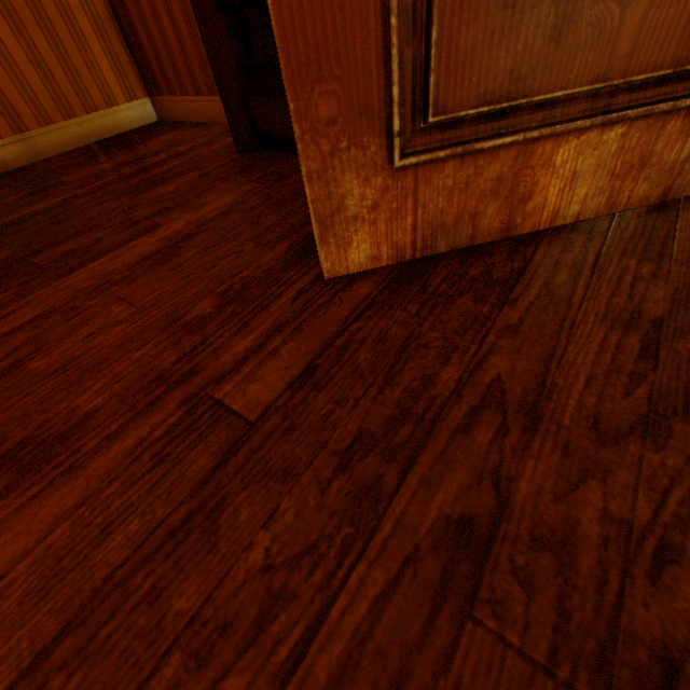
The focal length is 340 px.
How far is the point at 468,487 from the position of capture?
0.50 meters

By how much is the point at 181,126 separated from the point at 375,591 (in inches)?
125

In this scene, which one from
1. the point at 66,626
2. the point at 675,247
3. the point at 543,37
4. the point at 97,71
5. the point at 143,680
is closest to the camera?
the point at 143,680

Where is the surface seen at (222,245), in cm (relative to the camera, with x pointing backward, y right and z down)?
(-114, -40, -33)

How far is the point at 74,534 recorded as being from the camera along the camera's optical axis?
52 centimetres

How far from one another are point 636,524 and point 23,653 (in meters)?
0.79

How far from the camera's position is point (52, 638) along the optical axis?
1.43 feet

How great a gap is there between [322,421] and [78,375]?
23.2 inches

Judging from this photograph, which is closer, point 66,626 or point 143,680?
point 143,680

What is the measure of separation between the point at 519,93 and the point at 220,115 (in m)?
2.40

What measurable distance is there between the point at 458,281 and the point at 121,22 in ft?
10.6

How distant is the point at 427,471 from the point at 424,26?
767 mm

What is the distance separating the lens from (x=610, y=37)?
2.22 ft

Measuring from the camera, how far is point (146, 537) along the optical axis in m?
0.51

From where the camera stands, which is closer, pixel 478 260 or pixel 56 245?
pixel 478 260

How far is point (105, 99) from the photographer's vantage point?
2.55m

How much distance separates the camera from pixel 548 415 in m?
0.56

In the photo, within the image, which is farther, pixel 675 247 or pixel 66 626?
pixel 675 247

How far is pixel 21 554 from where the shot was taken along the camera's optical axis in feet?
1.68

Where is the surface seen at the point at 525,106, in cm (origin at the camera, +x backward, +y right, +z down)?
(-74, 39, -51)

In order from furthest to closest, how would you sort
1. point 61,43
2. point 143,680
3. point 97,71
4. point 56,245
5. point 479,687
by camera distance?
point 97,71 → point 61,43 → point 56,245 → point 143,680 → point 479,687

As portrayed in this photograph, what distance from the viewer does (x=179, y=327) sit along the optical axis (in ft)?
2.81

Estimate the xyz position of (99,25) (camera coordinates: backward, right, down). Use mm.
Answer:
(-2391, -1700, -2215)
